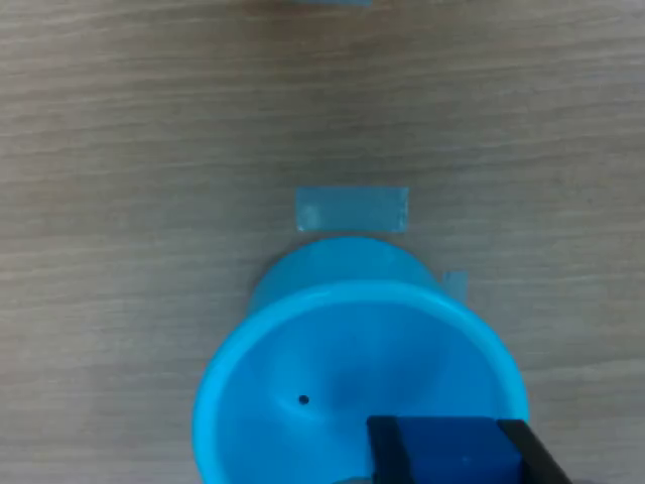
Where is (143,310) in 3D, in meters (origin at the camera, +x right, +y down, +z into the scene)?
(-0.072, 0.027, 0.251)

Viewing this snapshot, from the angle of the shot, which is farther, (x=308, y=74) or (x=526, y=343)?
(x=526, y=343)

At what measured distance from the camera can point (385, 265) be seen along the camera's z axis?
205 mm

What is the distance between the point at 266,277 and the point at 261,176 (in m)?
0.039

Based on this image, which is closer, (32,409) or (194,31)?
(194,31)

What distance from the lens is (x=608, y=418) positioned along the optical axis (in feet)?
0.886

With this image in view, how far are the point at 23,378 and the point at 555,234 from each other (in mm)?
224

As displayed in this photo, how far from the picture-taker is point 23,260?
0.243m

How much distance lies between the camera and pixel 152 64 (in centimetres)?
22.2

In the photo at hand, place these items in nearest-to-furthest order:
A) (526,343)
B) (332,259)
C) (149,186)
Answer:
(332,259) → (149,186) → (526,343)

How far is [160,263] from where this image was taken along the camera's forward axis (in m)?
0.245

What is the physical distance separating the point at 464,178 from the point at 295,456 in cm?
12.4

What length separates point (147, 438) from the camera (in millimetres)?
268

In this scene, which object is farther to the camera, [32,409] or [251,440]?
[32,409]

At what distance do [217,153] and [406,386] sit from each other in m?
0.121

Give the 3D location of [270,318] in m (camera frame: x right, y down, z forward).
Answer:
(-0.014, 0.021, 0.174)

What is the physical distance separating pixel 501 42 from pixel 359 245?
0.088 metres

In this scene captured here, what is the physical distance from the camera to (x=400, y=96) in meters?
0.227

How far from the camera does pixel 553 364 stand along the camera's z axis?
0.858 feet

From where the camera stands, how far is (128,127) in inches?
9.00

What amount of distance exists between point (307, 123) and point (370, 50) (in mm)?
34

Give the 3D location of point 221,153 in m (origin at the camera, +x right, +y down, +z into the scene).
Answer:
(-0.038, -0.034, 0.232)

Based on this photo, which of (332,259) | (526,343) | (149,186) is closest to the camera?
(332,259)
